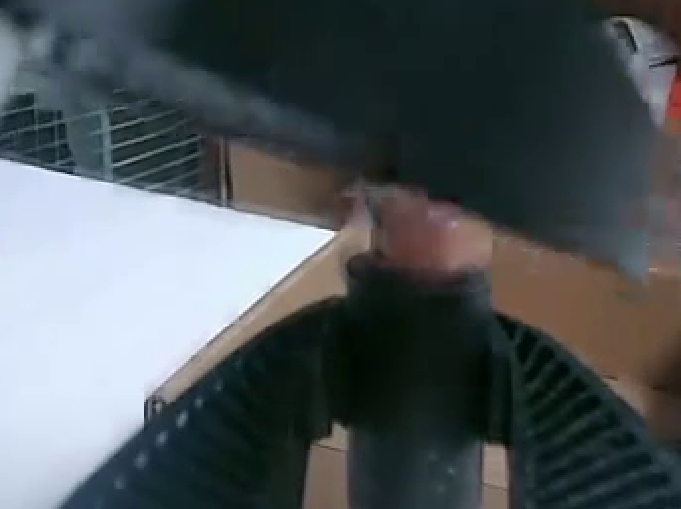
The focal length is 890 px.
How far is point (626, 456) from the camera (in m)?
0.097
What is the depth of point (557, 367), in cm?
11.5
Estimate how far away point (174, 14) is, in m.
0.069
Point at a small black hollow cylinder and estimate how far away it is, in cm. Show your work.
Location: (413, 340)
Opposite edges: (340, 394), (486, 403)
Size in pixels = sqrt((486 - 340)^2 + (403 - 394)^2) = 146 px
Physical size: about 2.0 cm
Depth = focal length * physical size / size in pixels = 890 * 2.0 / 146 = 12.2 cm
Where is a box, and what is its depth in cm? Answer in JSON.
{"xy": [672, 340], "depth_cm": 31.4}
